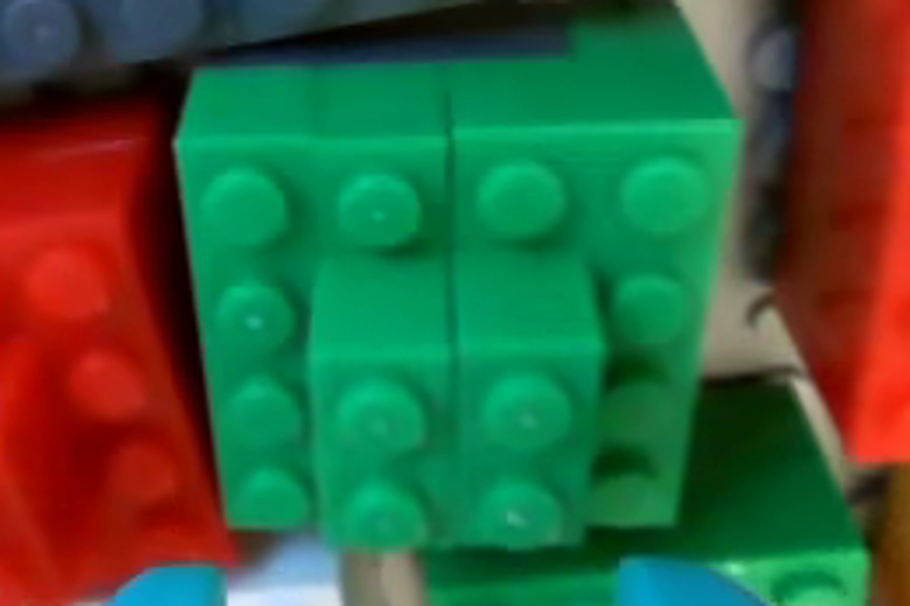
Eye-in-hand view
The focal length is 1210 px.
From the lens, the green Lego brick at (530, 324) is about 0.06 m away.
